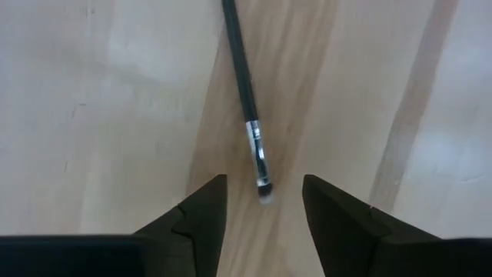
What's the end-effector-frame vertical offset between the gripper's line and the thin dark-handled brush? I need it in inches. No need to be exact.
The end-effector-frame vertical offset from the gripper line to the thin dark-handled brush comes out to 2 in up.
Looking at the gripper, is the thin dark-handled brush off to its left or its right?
The lateral correction needed for the thin dark-handled brush is to the left.
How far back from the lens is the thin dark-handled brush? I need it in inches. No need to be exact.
The camera's distance to the thin dark-handled brush comes out to 4 in.
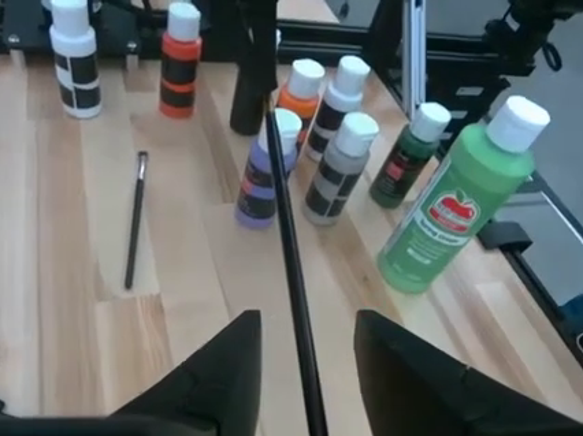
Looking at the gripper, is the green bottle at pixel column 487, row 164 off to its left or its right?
The lateral correction needed for the green bottle at pixel column 487, row 164 is to the right.
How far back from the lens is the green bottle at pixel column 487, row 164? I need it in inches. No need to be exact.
The camera's distance to the green bottle at pixel column 487, row 164 comes out to 10 in.
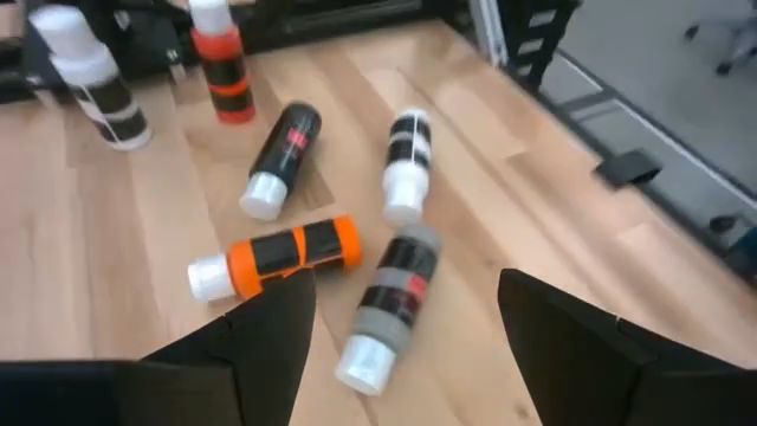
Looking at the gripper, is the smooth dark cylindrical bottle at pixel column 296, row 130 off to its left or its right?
The lateral correction needed for the smooth dark cylindrical bottle at pixel column 296, row 130 is to the left.
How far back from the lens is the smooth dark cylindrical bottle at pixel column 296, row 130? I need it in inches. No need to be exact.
The camera's distance to the smooth dark cylindrical bottle at pixel column 296, row 130 comes out to 11 in.
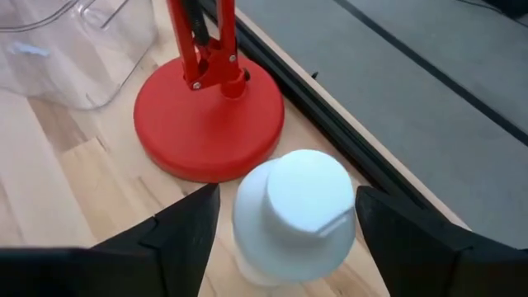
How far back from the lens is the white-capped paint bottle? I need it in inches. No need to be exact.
The camera's distance to the white-capped paint bottle comes out to 4 in.
